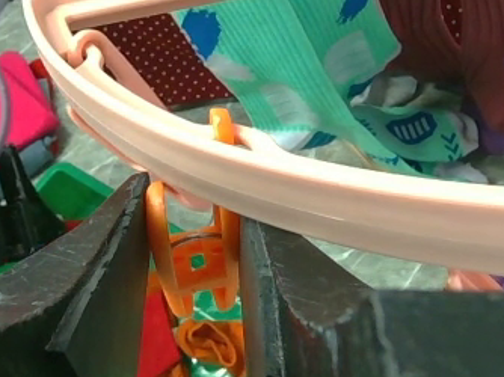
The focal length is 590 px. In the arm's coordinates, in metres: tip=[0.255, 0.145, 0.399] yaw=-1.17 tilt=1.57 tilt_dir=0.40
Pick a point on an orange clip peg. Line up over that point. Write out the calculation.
Orange clip peg: at (201, 264)
Where the gripper would land: (194, 191)
Offset right in the picture ≈ -0.001 m
Offset up in the picture ≈ -0.017 m
Picture right, in the arm's axes = (cos(yaw), sin(yaw)) = (cos(-1.17), sin(-1.17)) = (0.390, -0.921)
Picture up, in the arm's axes = (-sin(yaw), cos(yaw)) = (0.921, 0.390)
Move = offset right × picture right + offset up × picture up = -0.001 × (0.390, -0.921) + (-0.017) × (0.921, 0.390) = (-0.016, -0.006) m
Goal = tip + move = (0.255, 0.145) + (-0.016, -0.006) = (0.239, 0.139) m
Distance to move = √((-0.016)² + (-0.006)²) = 0.017 m
Lined up to begin with (within 0.02 m)? 0.017 < 0.02, so yes
